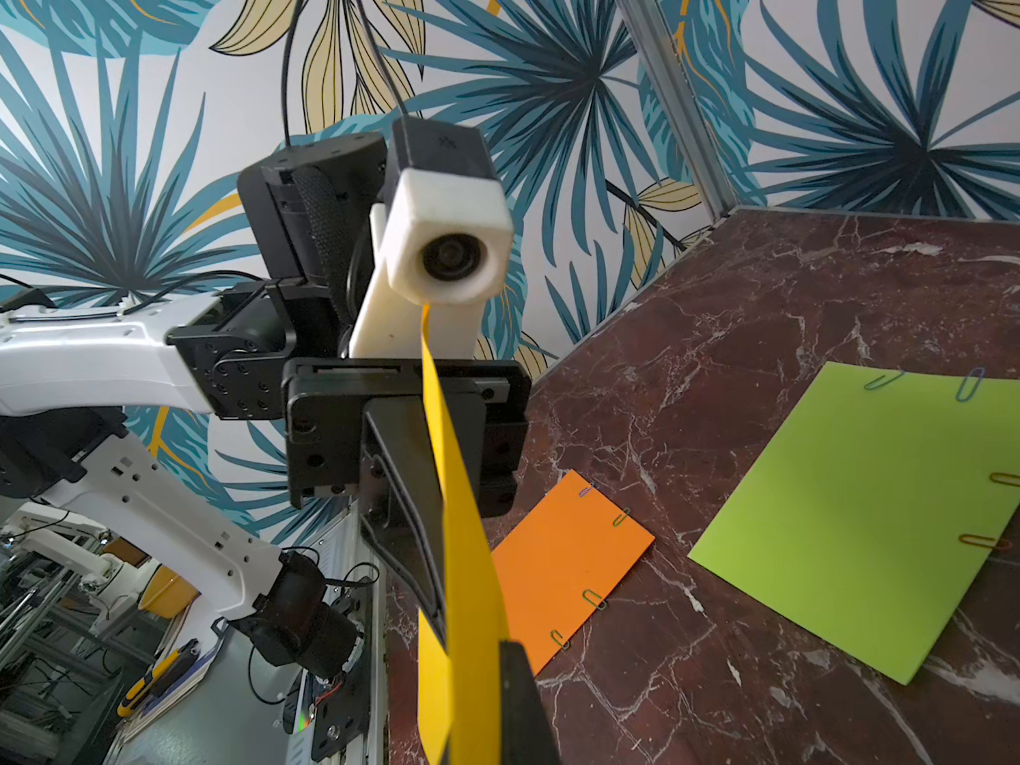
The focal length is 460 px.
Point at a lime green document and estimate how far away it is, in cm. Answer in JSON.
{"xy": [841, 522], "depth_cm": 32.1}
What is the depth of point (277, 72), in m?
0.574
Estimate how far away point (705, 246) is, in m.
0.680
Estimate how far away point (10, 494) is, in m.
0.346
